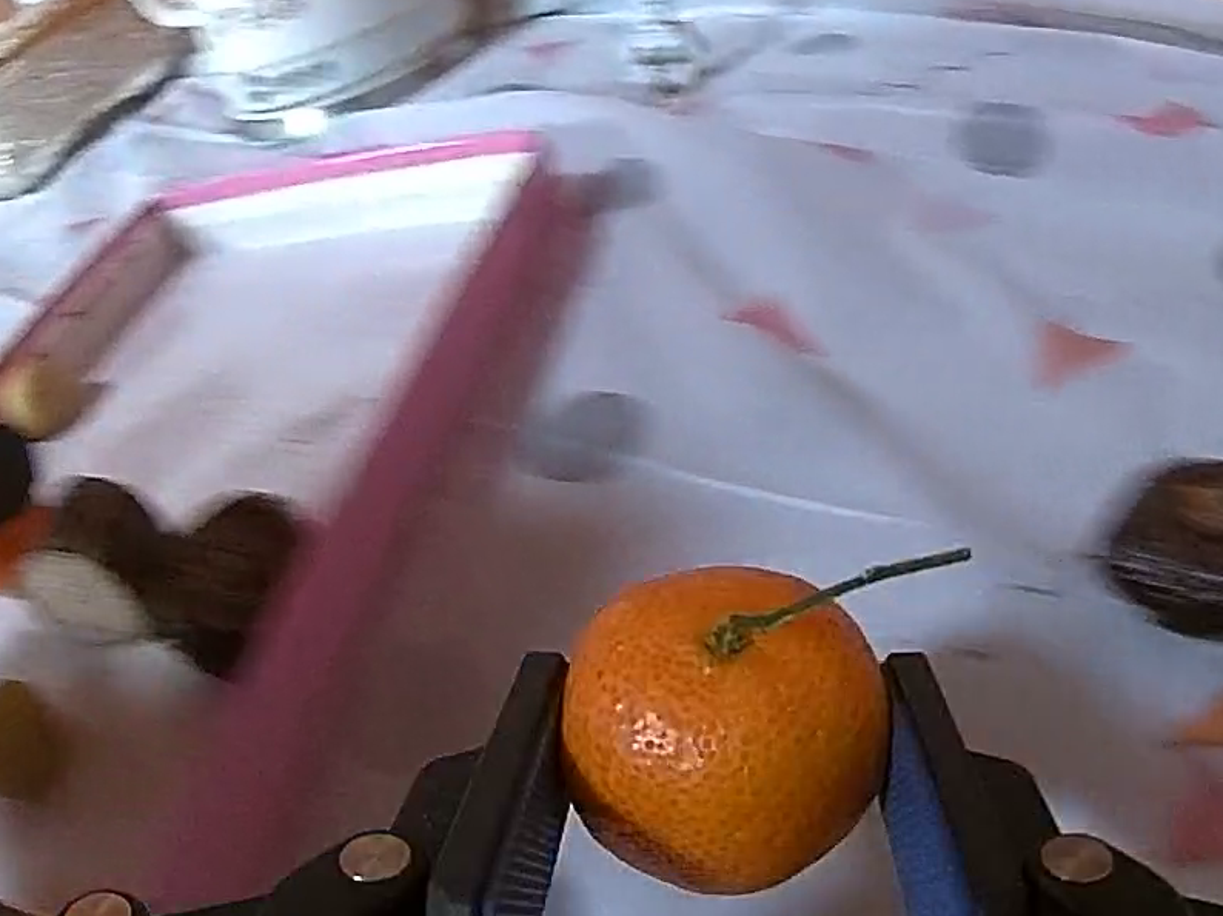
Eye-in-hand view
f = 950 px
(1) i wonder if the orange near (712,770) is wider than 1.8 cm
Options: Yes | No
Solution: Yes
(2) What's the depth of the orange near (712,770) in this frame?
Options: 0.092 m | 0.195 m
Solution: 0.092 m
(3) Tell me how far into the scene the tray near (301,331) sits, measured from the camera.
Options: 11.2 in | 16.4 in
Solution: 11.2 in
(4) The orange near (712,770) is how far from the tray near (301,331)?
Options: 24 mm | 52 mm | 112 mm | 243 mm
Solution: 243 mm
